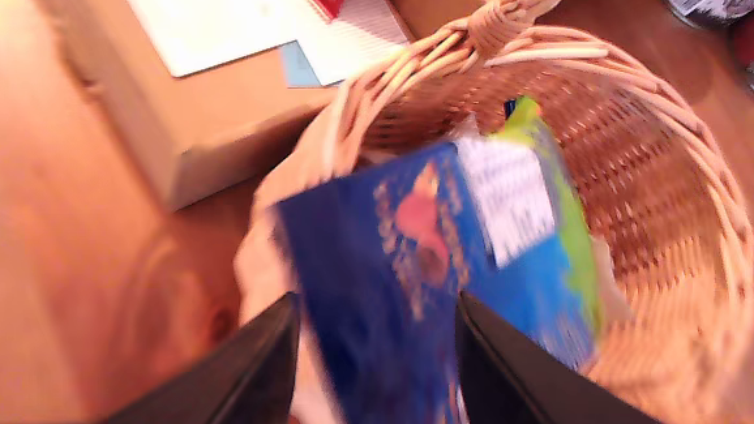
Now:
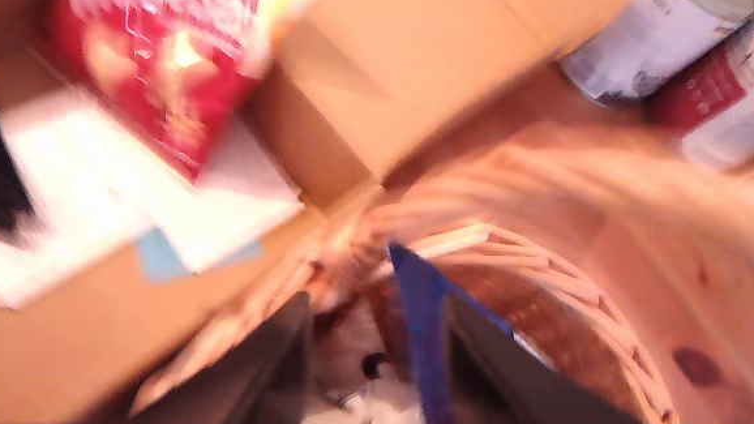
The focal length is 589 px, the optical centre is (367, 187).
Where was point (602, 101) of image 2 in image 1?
[691, 18]
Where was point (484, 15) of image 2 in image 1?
out of view
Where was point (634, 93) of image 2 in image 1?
[723, 13]
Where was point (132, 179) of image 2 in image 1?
[277, 0]
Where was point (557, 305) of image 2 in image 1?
[652, 129]
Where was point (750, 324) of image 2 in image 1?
out of view
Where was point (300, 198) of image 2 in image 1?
hidden
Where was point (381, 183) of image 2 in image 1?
hidden
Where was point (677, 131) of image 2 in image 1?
out of view
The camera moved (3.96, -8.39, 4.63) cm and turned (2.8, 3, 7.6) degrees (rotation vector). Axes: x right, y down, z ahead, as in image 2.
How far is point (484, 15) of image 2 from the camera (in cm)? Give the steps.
In image 1: out of view, so can't triangulate
Estimated depth ≈ 40.9 cm
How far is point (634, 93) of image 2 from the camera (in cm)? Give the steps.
In image 1: (723, 13)
Lens distortion: small
With the camera's turn undone = (723, 13) rotated by (-2.8, -3, -7.6) degrees = (655, 7)
Shift in y = 7 − 93 = -86 px
Pixels from centre = 7 − 187 = -180 px
Depth = (focal length × move down − pixels from centre × move ahead) ÷ shift = (589 × (-8.39) − (-180) × 4.63) ÷ (-86) = (-4941.71 − (-833.4)) ÷ (-86) = -4108.31 ÷ (-86) = 47.8 cm
